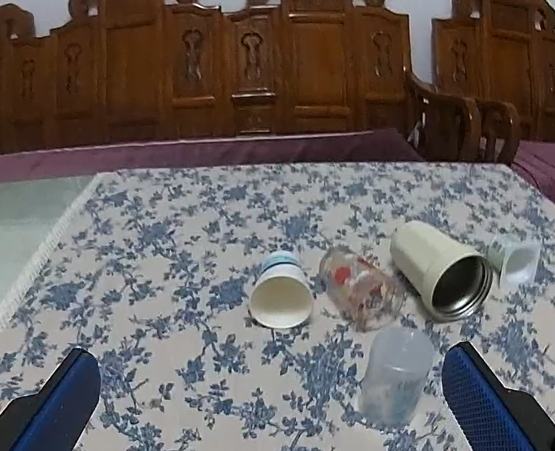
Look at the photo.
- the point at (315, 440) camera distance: 34.8 cm.
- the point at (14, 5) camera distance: 137.8 cm.
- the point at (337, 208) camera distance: 75.5 cm.
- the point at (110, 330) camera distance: 47.3 cm.
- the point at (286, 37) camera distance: 147.2 cm.
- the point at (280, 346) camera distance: 45.7 cm.
